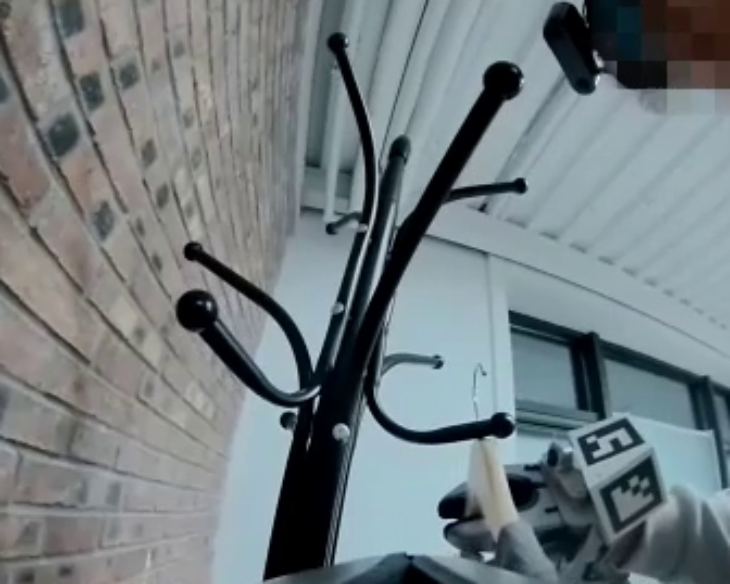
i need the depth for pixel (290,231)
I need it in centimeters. Its depth is about 168.7 centimeters.
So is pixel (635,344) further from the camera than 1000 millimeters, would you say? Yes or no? Yes
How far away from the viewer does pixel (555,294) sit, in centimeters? Depth: 204.7 centimeters.
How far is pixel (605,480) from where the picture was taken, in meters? Depth: 0.178 meters.
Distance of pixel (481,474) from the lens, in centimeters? I'd say 19.5 centimeters.
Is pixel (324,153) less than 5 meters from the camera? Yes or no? Yes
